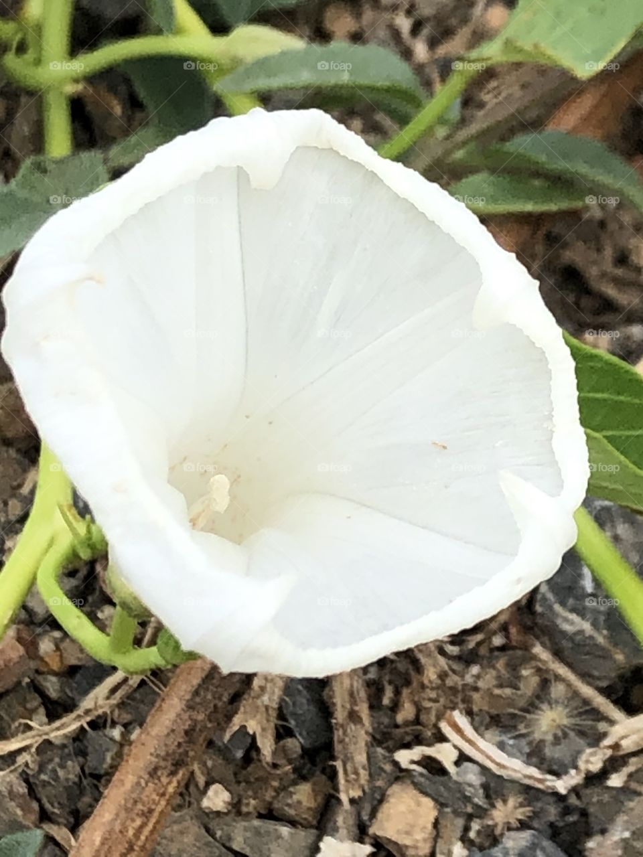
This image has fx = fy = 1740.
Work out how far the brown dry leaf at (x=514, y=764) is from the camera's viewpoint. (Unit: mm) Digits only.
193
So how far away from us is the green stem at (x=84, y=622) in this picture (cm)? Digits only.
17
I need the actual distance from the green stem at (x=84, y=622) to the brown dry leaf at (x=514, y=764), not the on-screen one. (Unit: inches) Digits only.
2
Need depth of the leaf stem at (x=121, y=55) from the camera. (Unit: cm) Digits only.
19
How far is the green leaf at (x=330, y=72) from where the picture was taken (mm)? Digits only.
169
